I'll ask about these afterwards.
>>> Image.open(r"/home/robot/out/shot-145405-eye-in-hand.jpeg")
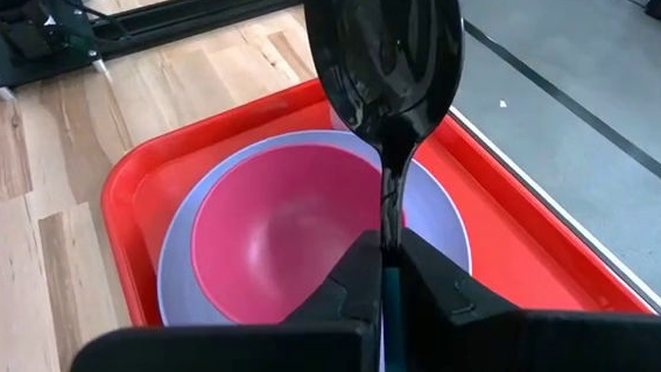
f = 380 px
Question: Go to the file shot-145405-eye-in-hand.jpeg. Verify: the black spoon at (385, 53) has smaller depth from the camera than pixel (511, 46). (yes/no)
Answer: yes

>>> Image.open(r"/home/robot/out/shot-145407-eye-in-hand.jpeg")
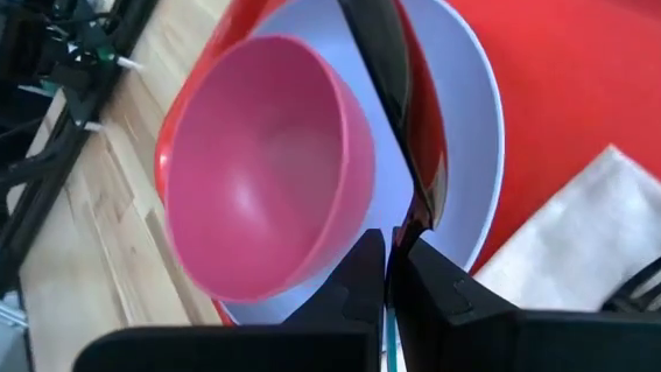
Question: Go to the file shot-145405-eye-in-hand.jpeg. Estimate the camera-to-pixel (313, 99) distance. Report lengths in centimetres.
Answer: 45.6cm

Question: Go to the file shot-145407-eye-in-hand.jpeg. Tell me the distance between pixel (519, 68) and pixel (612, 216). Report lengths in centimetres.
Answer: 9.5cm

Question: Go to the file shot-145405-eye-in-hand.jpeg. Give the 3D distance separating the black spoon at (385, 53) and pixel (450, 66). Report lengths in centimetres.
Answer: 1.8cm

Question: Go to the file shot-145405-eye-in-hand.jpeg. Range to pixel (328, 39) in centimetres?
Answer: 10.6cm

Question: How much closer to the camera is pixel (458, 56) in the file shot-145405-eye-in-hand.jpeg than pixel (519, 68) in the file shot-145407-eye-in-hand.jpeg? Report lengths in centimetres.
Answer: 12.5cm

